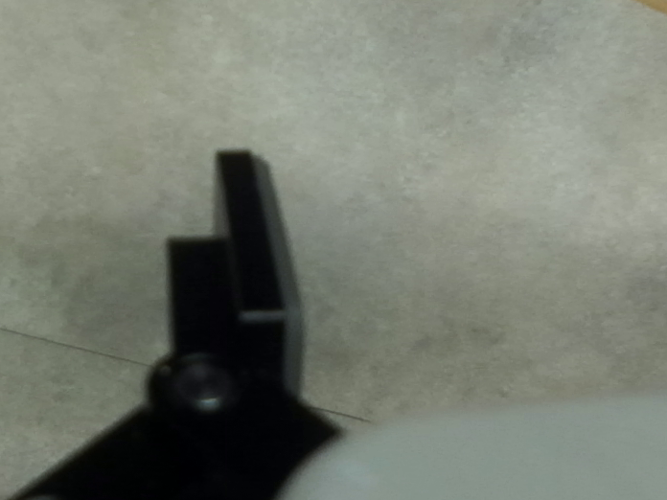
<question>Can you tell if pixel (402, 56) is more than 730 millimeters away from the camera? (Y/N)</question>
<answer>N</answer>
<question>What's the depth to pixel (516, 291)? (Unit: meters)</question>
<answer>Close to 0.355 meters.</answer>
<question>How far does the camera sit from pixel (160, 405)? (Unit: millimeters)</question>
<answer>104 millimeters or so.</answer>
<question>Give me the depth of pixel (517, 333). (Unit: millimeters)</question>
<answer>About 363 millimeters.</answer>
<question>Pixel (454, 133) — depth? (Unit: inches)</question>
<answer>About 12.6 inches.</answer>
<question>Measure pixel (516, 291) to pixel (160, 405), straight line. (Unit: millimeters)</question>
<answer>Around 262 millimeters, point to point.</answer>
